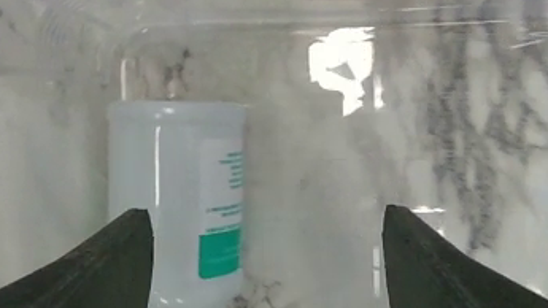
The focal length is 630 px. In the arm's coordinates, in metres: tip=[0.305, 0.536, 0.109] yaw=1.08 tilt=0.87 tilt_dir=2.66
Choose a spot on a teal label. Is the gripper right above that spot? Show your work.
Teal label: at (219, 254)
Where the gripper would land: (279, 188)
Gap right in the picture ≈ -0.018 m
Gap up in the picture ≈ -0.017 m
Picture right, in the arm's axes = (cos(yaw), sin(yaw)) = (cos(1.08), sin(1.08)) = (0.471, 0.882)
Picture up, in the arm's axes = (-sin(yaw), cos(yaw)) = (-0.882, 0.471)
Move = gap right × picture right + gap up × picture up = -0.018 × (0.471, 0.882) + (-0.017) × (-0.882, 0.471) = (0.007, -0.024) m
Target = tip + move = (0.305, 0.536) + (0.007, -0.024) = (0.312, 0.512) m
Distance to move = √(0.007² + (-0.024)²) = 0.025 m
Lined up (within 0.02 m)? 0.025 ≥ 0.02, so no
